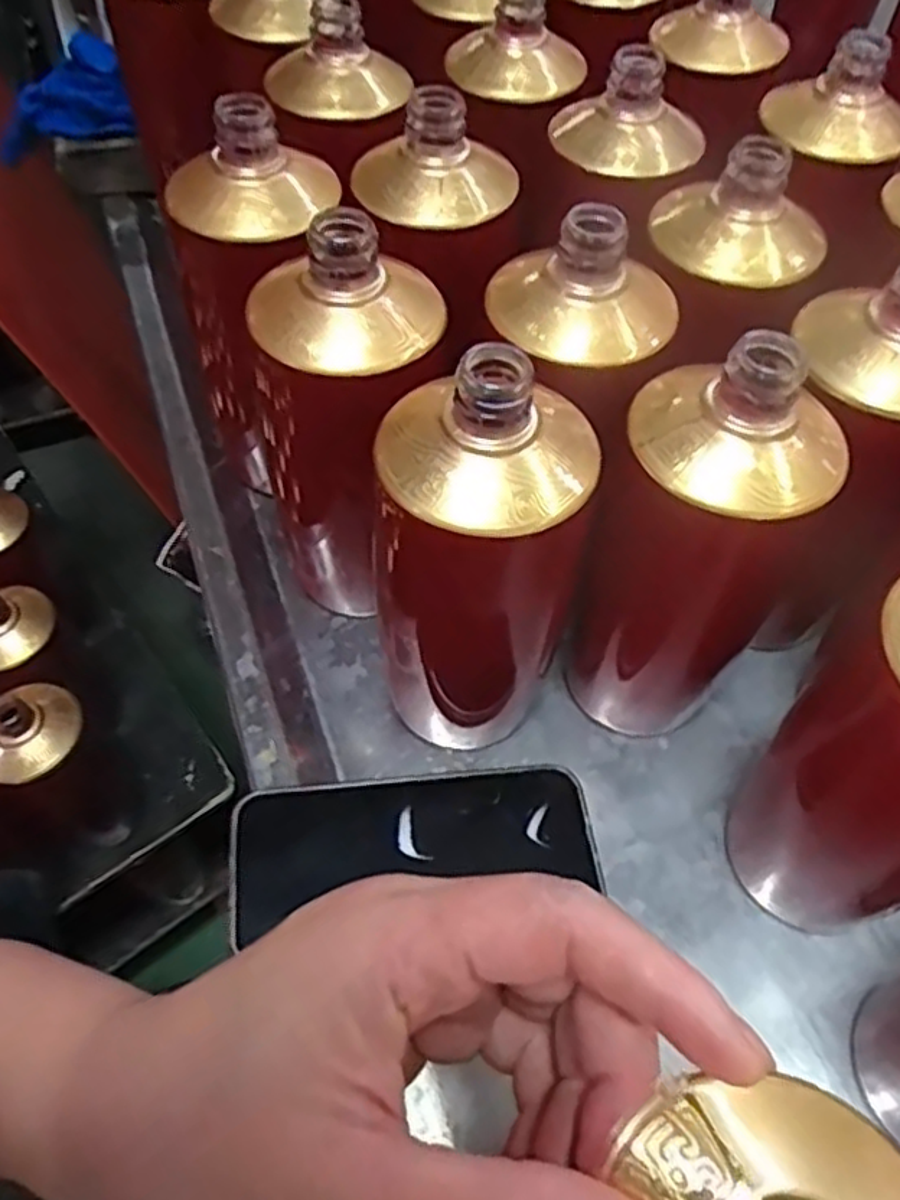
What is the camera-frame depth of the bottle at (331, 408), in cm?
38.7
